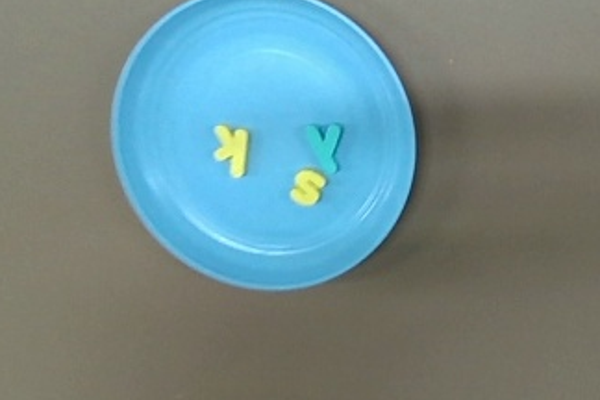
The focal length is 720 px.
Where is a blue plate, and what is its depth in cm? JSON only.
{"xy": [269, 63], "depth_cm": 45.8}
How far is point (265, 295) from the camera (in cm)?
51.3
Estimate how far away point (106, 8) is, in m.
0.468
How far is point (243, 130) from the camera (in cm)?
47.1
